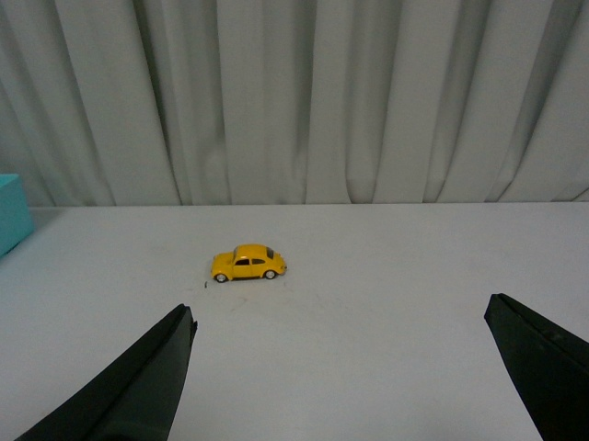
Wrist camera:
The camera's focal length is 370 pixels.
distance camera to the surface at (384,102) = 57.7 centimetres
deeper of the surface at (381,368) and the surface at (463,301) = The surface at (463,301)
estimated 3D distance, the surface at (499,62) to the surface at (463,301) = 34.8 centimetres
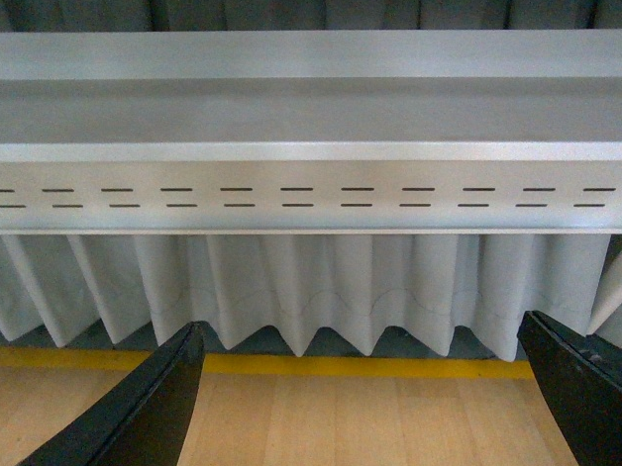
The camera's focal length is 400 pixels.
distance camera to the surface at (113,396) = 7.1 centimetres
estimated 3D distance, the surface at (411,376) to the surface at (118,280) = 59.3 centimetres
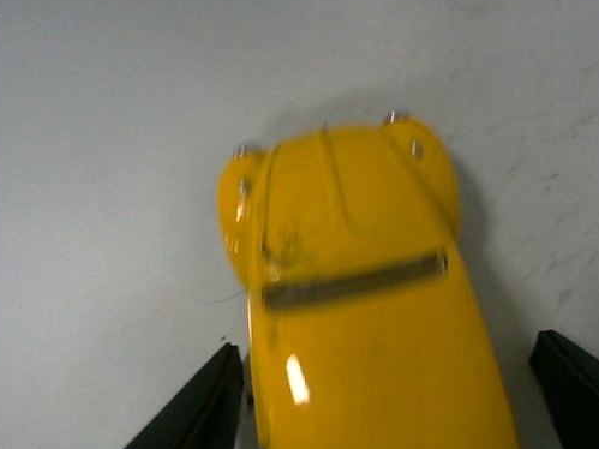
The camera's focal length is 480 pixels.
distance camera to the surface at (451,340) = 7.8 centimetres
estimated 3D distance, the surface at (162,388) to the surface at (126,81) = 8.1 centimetres
